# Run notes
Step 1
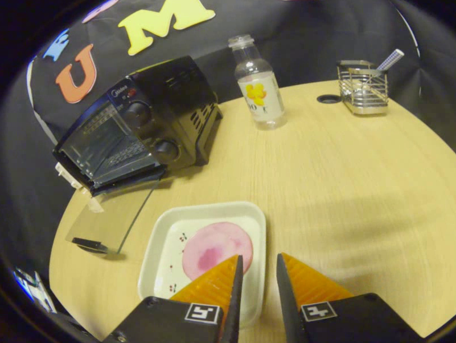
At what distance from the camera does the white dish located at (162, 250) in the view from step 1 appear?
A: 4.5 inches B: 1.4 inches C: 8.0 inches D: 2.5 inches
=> C: 8.0 inches
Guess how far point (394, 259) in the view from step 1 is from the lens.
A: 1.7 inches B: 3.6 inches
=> B: 3.6 inches
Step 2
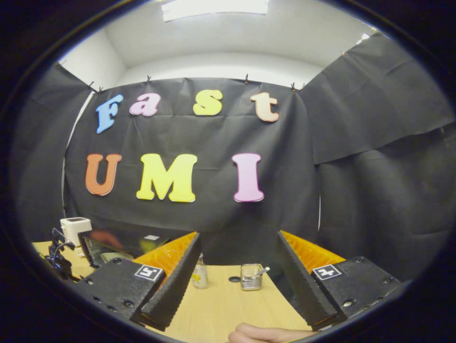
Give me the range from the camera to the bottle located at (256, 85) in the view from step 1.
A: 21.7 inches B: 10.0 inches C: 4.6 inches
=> B: 10.0 inches
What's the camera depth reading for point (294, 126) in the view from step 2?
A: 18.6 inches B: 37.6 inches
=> B: 37.6 inches
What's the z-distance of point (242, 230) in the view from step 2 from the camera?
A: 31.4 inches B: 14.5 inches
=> A: 31.4 inches
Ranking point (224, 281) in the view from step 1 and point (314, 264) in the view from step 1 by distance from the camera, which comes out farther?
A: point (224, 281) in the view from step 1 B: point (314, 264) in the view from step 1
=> B: point (314, 264) in the view from step 1
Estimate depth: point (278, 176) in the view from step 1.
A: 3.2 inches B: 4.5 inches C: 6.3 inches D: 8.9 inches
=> D: 8.9 inches
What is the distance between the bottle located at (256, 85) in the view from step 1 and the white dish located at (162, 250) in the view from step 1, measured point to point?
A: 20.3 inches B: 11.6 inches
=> B: 11.6 inches
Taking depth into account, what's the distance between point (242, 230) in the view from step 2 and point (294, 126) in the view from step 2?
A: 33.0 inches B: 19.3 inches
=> A: 33.0 inches
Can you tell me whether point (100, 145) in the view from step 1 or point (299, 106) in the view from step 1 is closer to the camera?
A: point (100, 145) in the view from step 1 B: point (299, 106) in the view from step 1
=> B: point (299, 106) in the view from step 1
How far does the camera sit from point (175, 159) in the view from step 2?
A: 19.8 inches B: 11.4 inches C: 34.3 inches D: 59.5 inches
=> C: 34.3 inches
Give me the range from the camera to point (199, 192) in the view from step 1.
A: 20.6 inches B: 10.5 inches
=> B: 10.5 inches
